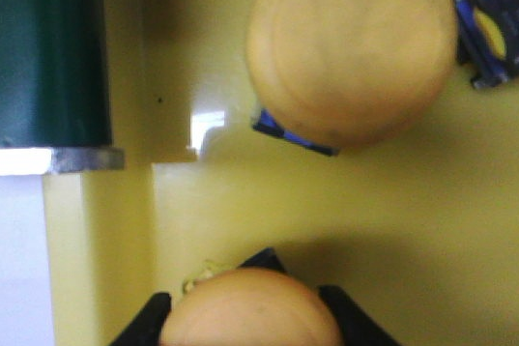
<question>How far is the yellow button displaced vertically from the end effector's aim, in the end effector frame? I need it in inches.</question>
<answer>up by 3</answer>
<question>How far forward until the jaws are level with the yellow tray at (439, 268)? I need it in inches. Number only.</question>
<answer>2</answer>
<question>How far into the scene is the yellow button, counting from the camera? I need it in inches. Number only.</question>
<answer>5</answer>
